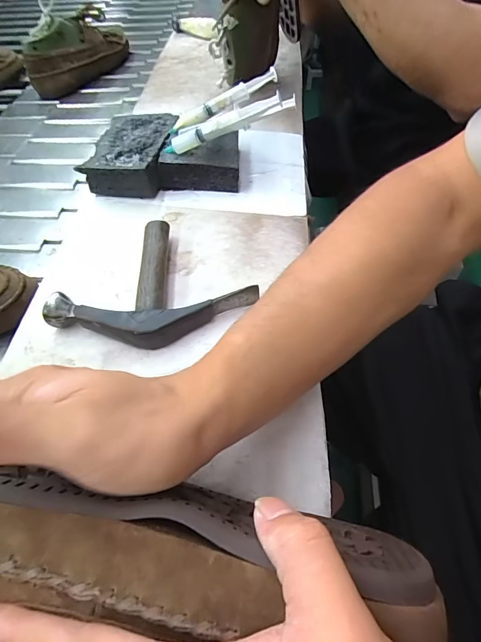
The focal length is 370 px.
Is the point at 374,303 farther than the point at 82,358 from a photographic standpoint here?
No

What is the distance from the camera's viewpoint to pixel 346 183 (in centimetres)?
77.3

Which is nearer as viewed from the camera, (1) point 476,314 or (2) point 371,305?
(2) point 371,305

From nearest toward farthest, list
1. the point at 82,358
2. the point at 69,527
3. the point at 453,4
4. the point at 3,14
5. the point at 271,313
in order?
the point at 69,527, the point at 271,313, the point at 82,358, the point at 453,4, the point at 3,14

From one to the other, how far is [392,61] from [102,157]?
356 millimetres

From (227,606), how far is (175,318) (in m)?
0.187

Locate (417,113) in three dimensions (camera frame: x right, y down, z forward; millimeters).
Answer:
(316, -371, 658)

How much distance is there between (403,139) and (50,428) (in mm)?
768

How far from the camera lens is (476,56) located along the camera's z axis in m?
0.410

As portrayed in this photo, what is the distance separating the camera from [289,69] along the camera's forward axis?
2.055 feet

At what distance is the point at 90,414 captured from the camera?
14.7 centimetres

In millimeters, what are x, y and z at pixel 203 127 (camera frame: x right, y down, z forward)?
(-38, -199, 379)

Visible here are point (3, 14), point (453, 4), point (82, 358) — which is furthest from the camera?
point (3, 14)

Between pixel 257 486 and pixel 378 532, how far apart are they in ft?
0.248

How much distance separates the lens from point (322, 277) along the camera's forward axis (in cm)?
23.1

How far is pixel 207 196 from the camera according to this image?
16.35 inches

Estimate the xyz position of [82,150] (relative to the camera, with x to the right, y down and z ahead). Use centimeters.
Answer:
(-25.8, -27.8, 59.8)

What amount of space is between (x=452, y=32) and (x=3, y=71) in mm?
840

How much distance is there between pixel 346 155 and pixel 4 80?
0.731 meters

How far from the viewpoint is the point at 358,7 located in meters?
0.413

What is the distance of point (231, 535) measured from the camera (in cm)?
15.6

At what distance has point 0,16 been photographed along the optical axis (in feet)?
3.726
